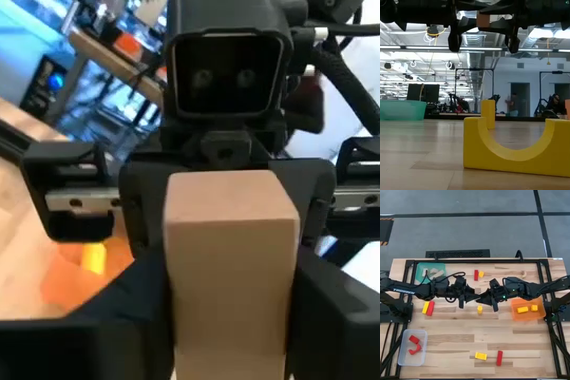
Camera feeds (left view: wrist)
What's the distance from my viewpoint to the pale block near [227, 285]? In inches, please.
approx. 3.2 inches
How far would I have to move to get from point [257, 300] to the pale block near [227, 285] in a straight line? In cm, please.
approx. 0.9 centimeters
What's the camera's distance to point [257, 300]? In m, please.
approx. 0.082 meters
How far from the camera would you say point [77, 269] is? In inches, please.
approx. 13.8 inches
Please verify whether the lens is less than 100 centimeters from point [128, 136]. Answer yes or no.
no
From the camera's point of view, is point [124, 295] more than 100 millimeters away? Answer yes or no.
no
